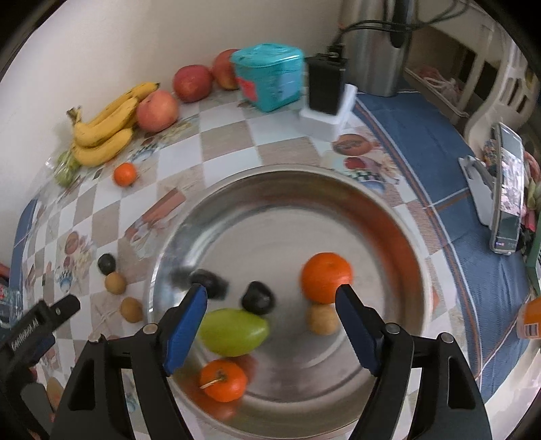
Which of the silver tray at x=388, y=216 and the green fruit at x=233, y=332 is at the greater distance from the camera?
The farther one is the silver tray.

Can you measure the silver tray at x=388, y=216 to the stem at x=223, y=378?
About 0.182 meters.

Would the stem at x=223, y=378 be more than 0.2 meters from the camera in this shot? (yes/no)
No.

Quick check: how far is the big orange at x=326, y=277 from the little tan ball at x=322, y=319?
The distance is about 0.033 meters.

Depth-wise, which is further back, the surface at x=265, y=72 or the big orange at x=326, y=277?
Farther: the surface at x=265, y=72

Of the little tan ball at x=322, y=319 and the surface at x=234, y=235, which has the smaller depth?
Closer: the little tan ball at x=322, y=319

